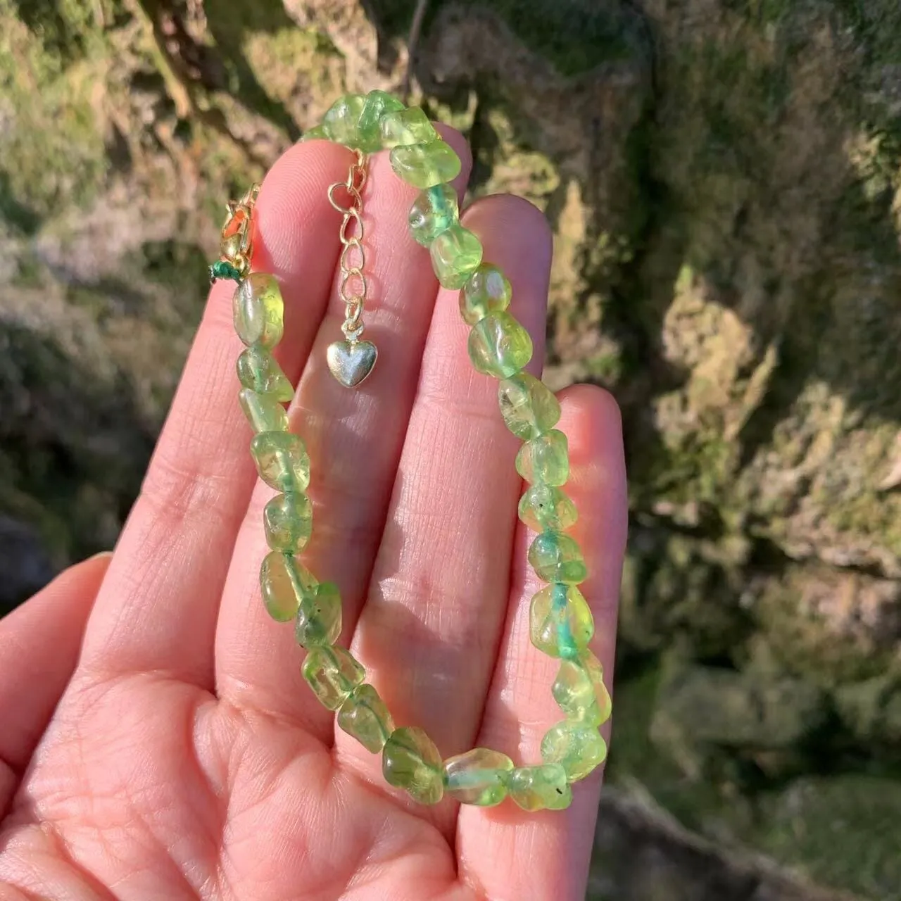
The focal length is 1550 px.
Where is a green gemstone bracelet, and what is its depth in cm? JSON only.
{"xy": [524, 421], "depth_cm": 18.0}
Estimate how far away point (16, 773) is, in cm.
17.6
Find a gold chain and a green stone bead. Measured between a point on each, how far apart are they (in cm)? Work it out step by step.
Gold chain: pixel (353, 248), depth ~ 19.0 cm
Green stone bead: pixel (414, 765), depth ~ 17.2 cm
Offset across the image ~ 6.0 cm
Depth offset = 19.0 - 17.2 = 1.8 cm
Total distance = sqrt(offset across the image**2 + depth offset**2) = sqrt(6.0**2 + 1.8**2) = 6.3 cm
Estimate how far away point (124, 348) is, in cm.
23.1
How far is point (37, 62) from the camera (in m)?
0.206
